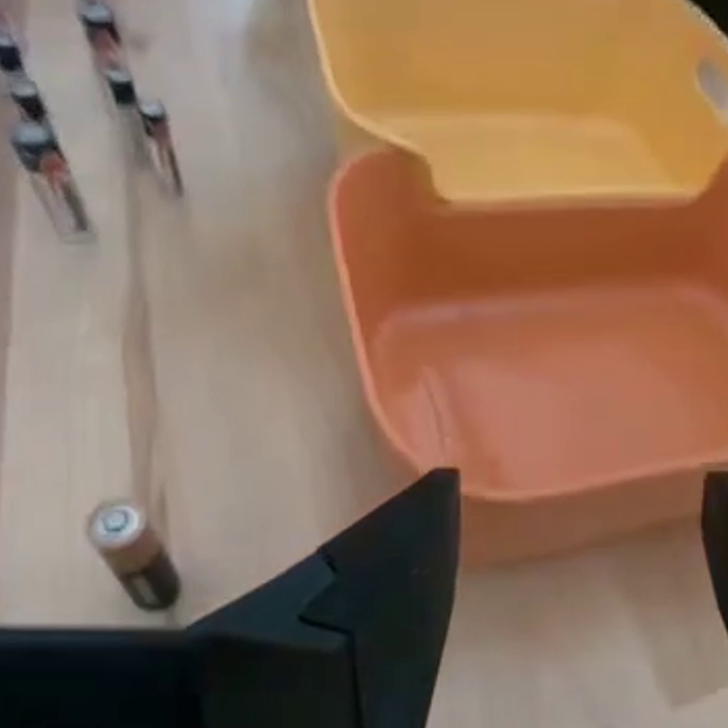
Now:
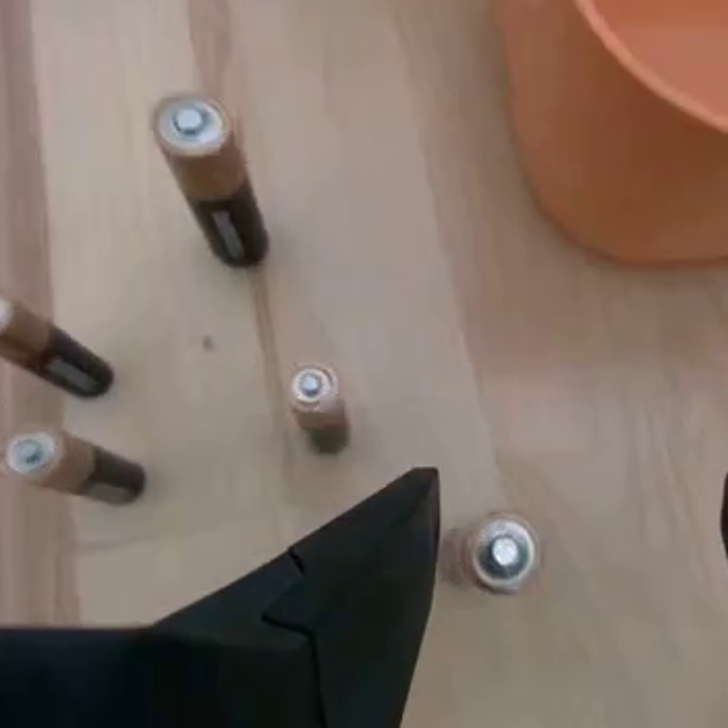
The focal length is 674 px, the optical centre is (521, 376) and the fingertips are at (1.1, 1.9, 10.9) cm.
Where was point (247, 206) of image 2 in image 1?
[161, 567]
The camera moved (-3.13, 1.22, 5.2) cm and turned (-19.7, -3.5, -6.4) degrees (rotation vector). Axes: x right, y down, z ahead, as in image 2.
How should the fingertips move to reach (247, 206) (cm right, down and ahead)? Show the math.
Same point in image 1: (161, 567)
Lens distortion: small
Corrected for the turn = (161, 567) rotated by (19.7, 3.5, 6.4) degrees = (216, 292)
Disparity in y = 292 - 206 = 86 px
Pixels from centre = 292 - 376 = -84 px
Depth = (focal length × move down - pixels from centre × move ahead) / disparity = (674 × 1.22 - (-84) × 5.2) / 86 = (822.28 - (-436.8)) / 86 = 1259.08 / 86 = 14.6 cm
Right of the camera = (x - centre x) × depth / focal length = (247 - 521) × 14.6 / 674 = -5.9 cm
Down from the camera = (y - centre y) × depth / focal length = (206 - 376) × 14.6 / 674 = -3.7 cm
From the fingertips = (right, down, depth) - fingertips = (-5.9, -3.7, 14.6) - (1.1, 1.9, 10.9) = (-7.0, -5.6, 3.7) cm
Is that point where the fingertips would close? no
